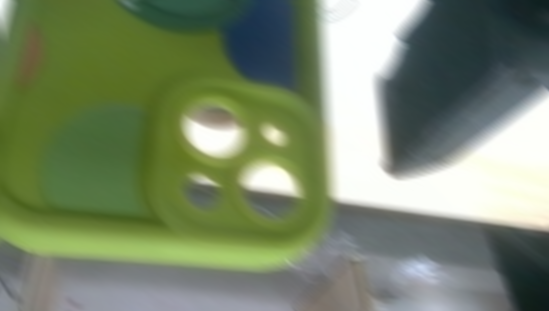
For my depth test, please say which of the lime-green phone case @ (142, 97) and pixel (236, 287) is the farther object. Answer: Pixel (236, 287)
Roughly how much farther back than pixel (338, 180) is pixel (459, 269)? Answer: 154.8 centimeters
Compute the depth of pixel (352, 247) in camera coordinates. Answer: 169.5 centimeters
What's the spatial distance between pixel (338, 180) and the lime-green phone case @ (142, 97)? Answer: 27.2 centimeters
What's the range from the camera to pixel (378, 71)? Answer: 25.5 centimeters
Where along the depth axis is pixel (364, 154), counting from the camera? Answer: 33.2 centimeters
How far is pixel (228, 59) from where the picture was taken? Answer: 10.8 centimeters
